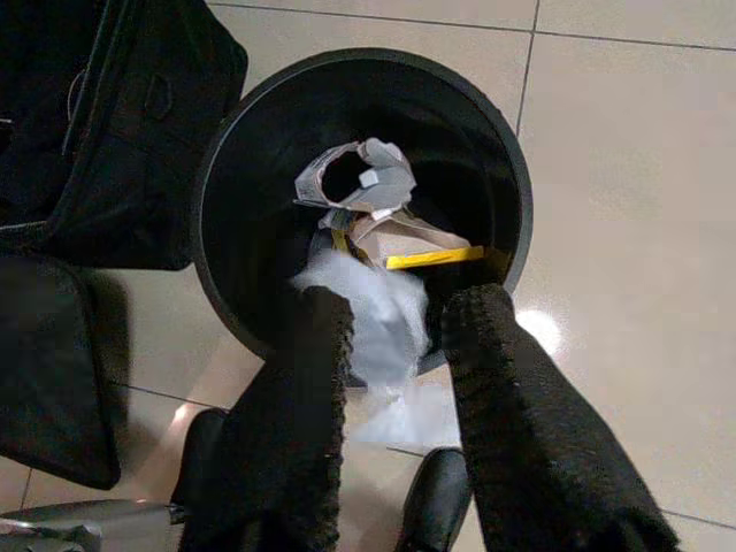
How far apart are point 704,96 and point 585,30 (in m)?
0.15

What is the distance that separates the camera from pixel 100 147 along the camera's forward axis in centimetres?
39.1

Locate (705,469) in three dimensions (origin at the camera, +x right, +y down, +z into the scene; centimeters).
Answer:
(35.2, 20.3, 48.3)

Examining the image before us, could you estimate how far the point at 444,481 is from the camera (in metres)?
0.50

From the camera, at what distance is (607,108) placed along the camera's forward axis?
1.775 ft

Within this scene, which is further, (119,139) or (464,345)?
(119,139)

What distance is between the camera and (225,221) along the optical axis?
378mm

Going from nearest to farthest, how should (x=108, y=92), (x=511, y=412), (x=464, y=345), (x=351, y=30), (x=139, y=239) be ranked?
1. (x=511, y=412)
2. (x=464, y=345)
3. (x=108, y=92)
4. (x=139, y=239)
5. (x=351, y=30)

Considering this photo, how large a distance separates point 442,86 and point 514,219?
105mm

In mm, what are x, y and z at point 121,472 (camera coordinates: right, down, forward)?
(-304, 244, 572)

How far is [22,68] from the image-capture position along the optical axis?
1.481 feet

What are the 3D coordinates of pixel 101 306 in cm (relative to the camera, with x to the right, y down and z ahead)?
(-34.2, 4.2, 59.6)

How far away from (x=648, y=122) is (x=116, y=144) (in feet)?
1.84

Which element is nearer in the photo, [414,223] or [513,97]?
[414,223]

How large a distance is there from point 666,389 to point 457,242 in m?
0.31

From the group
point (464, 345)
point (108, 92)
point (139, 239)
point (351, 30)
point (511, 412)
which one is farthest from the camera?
point (351, 30)

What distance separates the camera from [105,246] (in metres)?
0.45

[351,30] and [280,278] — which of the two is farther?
[351,30]

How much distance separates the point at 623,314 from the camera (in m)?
0.51

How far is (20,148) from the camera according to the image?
412 mm

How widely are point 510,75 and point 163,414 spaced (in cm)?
59.4

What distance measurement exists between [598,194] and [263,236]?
381mm

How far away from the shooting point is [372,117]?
39.6 cm
